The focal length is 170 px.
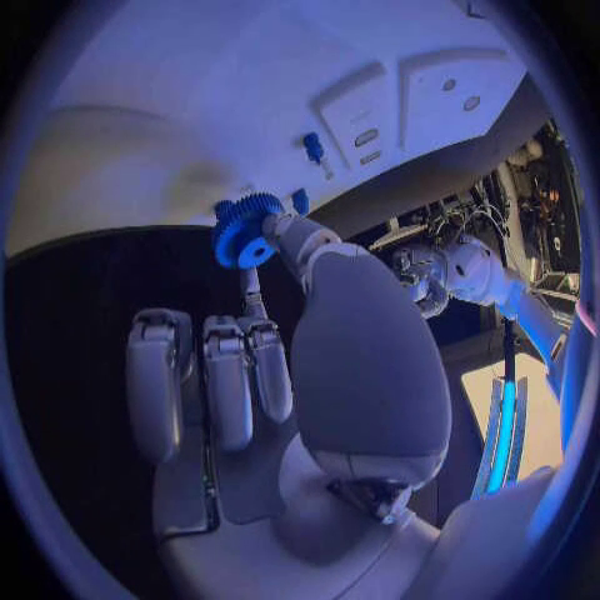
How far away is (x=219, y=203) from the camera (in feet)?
0.51

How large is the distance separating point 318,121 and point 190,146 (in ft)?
0.30

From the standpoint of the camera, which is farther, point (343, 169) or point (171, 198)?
point (343, 169)

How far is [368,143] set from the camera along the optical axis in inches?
4.97

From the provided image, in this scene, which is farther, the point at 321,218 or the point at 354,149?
the point at 321,218

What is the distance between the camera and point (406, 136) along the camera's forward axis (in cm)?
12.2

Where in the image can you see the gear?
(244, 230)

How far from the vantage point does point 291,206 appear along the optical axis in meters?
0.23

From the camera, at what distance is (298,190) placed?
19.4cm

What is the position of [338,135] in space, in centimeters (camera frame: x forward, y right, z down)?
(11.1, 3.5, -10.8)

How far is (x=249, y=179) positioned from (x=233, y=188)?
18 mm

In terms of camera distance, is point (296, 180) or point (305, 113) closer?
point (305, 113)

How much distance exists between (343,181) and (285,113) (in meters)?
0.14

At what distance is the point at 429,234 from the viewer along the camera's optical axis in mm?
1194

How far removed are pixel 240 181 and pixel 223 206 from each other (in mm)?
29

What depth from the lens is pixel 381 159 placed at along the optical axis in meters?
0.16

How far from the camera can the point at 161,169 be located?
0.269 feet

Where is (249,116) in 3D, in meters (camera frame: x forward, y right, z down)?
(0.080, -0.029, -0.093)
